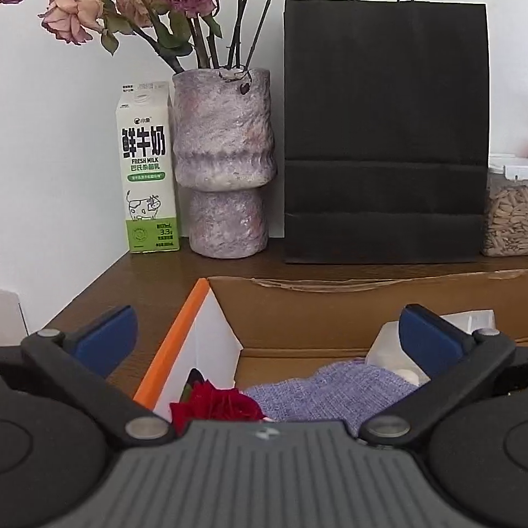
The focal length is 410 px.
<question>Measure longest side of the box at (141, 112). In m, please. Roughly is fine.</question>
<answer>Probably 0.23 m.</answer>
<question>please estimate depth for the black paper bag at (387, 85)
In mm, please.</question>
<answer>About 462 mm from the camera.</answer>
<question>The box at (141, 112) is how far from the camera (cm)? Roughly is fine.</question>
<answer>Approximately 52 cm.</answer>
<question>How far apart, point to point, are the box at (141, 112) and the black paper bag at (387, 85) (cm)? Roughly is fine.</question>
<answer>They're about 31 cm apart.</answer>
